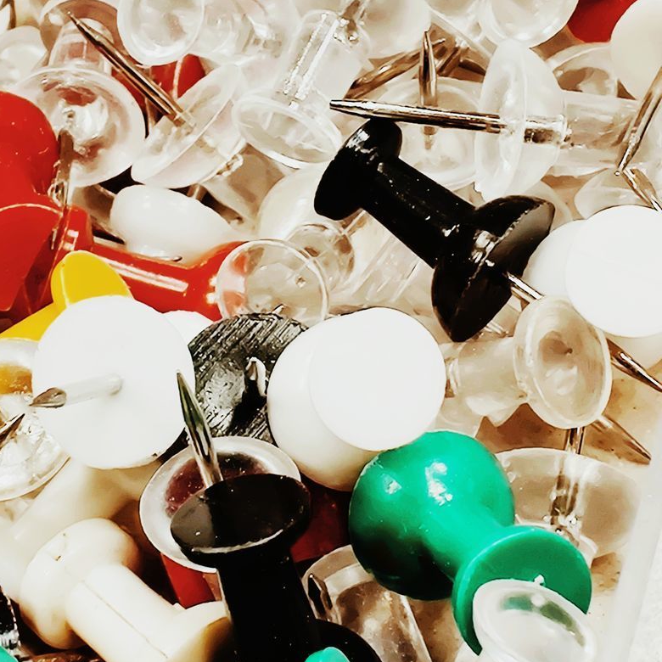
1. Using depth, how far is the push pin at pixel 522,124 from the yellow push pin at pixel 64,294?
2.9 cm
2. From this vantage point, how far off is the green push pin at pixel 452,529?
8.5 cm
3. Range to the push pin at pixel 522,124?
9.7 cm
